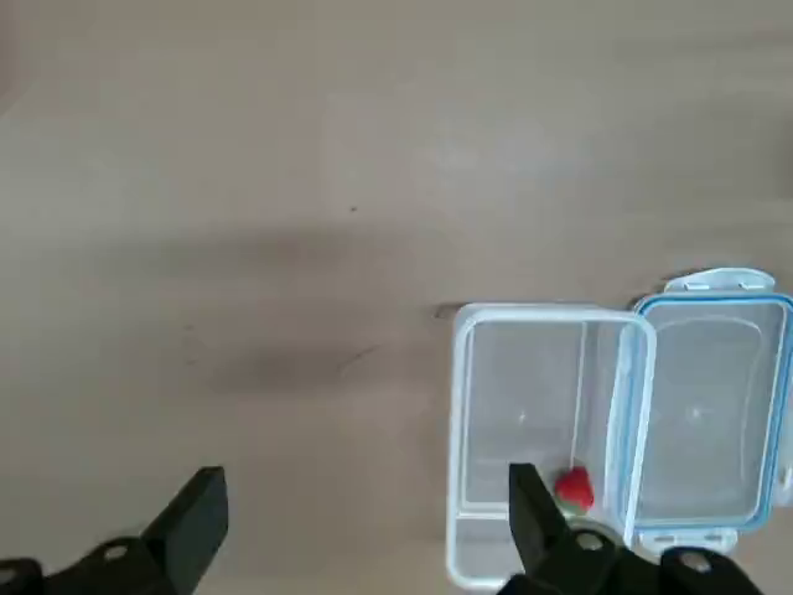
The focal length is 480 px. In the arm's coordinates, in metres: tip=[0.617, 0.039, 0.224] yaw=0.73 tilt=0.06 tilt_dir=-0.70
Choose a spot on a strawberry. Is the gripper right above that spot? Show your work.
Strawberry: at (574, 492)
Spot straight below the gripper: (385, 320)
Offset right in the picture ≈ 0.149 m
Offset up in the picture ≈ -0.140 m
Picture right, in the arm's axes = (cos(yaw), sin(yaw)) = (cos(0.73), sin(0.73)) = (0.745, 0.667)
Picture up, in the arm's axes = (-sin(yaw), cos(yaw)) = (-0.667, 0.745)
Move = offset right × picture right + offset up × picture up = 0.149 × (0.745, 0.667) + (-0.140) × (-0.667, 0.745) = (0.204, -0.005) m
Target = tip + move = (0.617, 0.039) + (0.204, -0.005) = (0.821, 0.034) m
Distance to move = √(0.204² + (-0.005)²) = 0.204 m
Lined up (within 0.02 m)? 0.204 ≥ 0.02, so no
